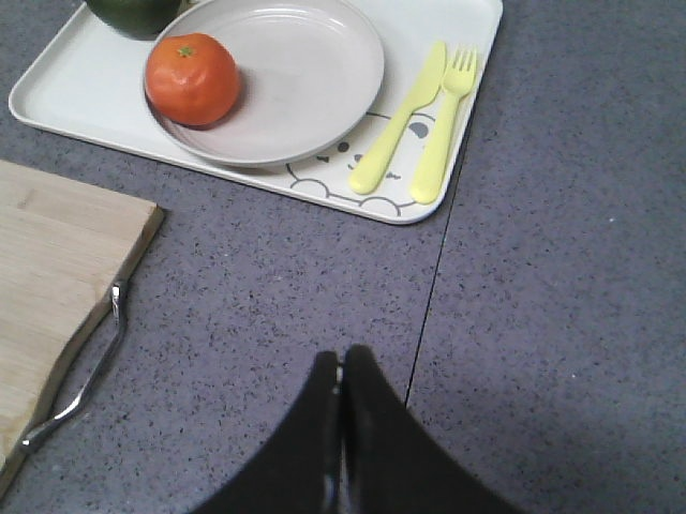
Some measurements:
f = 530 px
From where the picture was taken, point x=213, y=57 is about 40.0 cm away.
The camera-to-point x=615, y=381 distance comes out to 32.7 cm.
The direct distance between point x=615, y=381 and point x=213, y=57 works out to 35.5 cm.
